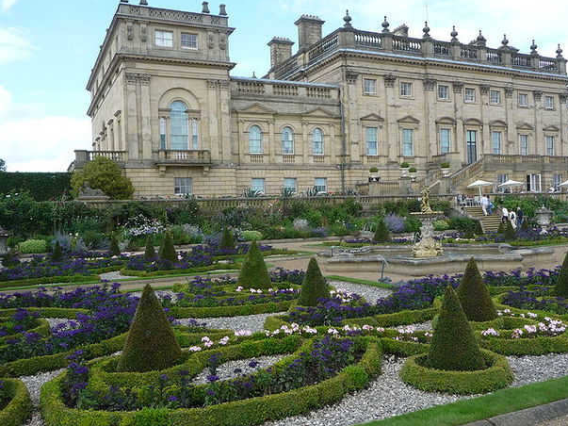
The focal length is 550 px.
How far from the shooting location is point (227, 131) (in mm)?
33170

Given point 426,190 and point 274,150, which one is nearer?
point 426,190

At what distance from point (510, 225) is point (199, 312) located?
15211 mm

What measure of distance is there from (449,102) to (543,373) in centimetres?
3732

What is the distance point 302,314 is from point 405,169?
29.8 m

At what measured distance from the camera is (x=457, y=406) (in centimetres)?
524

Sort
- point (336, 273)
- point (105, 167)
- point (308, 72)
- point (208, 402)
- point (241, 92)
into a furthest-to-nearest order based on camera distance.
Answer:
point (308, 72)
point (241, 92)
point (105, 167)
point (336, 273)
point (208, 402)

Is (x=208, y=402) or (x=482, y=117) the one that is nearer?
(x=208, y=402)

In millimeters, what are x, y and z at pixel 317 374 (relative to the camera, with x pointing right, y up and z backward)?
(390, -1857, -6254)

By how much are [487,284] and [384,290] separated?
2124 mm

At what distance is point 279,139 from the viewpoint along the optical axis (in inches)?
1402

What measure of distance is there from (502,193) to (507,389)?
3120 centimetres

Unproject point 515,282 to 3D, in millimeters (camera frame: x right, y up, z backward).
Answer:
(4841, -1446, -11337)

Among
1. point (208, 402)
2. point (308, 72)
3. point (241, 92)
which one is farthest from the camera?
point (308, 72)

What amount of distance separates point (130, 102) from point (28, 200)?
871 cm

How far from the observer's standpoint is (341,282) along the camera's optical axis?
13.3 meters

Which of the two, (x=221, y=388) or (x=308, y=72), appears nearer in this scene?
(x=221, y=388)

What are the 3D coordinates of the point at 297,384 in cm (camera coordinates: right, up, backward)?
(14, -181, -575)

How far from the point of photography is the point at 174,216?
89.2 ft

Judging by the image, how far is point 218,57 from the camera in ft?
108

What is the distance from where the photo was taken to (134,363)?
611 cm

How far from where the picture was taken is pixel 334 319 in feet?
26.8

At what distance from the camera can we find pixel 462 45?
4127cm
